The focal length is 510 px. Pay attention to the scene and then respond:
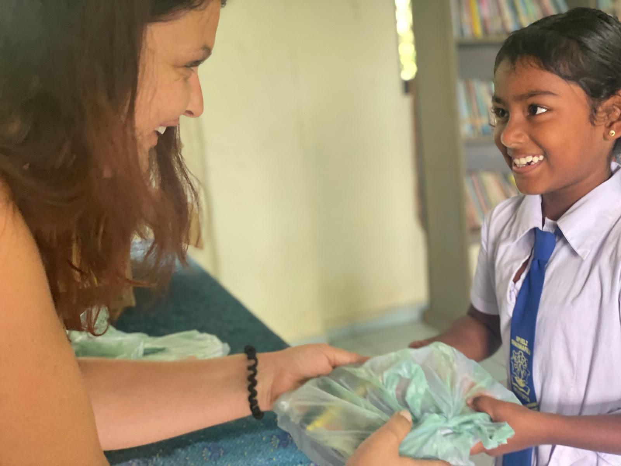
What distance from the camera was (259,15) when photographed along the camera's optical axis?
2.07m

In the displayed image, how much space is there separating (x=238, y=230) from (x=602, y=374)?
1.78 m

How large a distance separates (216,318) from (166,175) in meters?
0.61

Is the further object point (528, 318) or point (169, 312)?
point (169, 312)

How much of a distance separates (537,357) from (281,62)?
69.2 inches

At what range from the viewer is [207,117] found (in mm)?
2088

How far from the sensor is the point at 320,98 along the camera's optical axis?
95.7 inches

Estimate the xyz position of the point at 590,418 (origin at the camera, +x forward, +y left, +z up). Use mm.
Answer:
(663, -363, -240)

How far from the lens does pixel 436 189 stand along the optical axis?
95.1 inches

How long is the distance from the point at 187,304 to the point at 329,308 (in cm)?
143

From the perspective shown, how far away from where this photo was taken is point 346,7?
2371mm

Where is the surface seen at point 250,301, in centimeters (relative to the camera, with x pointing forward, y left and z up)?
(243, 29, -33)

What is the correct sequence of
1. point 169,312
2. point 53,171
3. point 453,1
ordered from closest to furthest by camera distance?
point 53,171
point 169,312
point 453,1

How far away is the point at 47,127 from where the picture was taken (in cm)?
46

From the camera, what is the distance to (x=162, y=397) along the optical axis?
77 cm

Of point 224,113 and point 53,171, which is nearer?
point 53,171

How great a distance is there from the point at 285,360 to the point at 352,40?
1947 millimetres

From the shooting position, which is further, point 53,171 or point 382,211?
point 382,211

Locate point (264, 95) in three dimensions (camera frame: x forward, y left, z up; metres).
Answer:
(2.18, 0.20, 0.59)

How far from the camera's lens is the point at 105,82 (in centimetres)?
45

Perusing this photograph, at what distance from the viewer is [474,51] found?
226 cm

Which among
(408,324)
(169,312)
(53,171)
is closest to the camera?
(53,171)

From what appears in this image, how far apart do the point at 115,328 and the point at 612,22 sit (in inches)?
41.9
